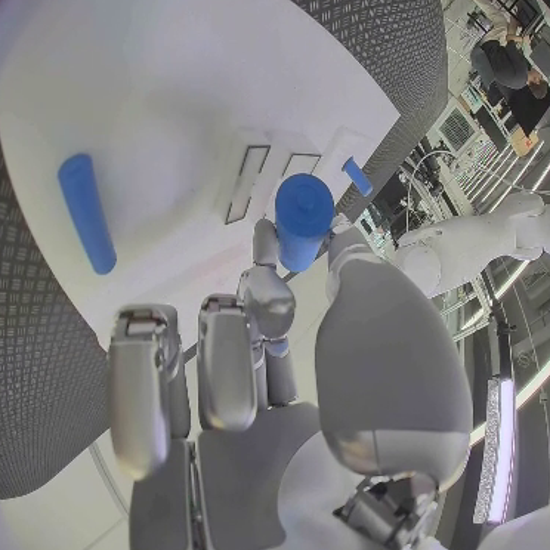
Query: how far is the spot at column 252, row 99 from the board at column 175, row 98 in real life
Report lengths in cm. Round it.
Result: The real-world distance between the board at column 175, row 98 and the spot at column 252, row 99 is approximately 4 cm.
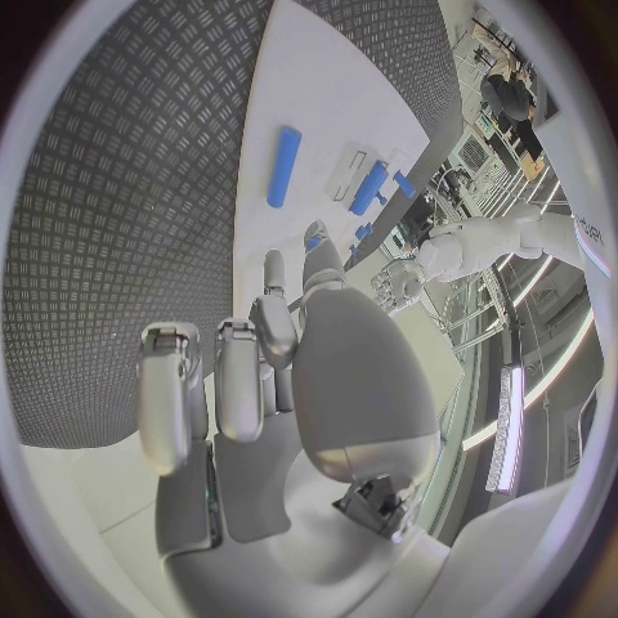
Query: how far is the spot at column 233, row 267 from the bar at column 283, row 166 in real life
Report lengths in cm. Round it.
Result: The real-world distance between the bar at column 283, row 166 and the spot at column 233, row 267 is approximately 10 cm.
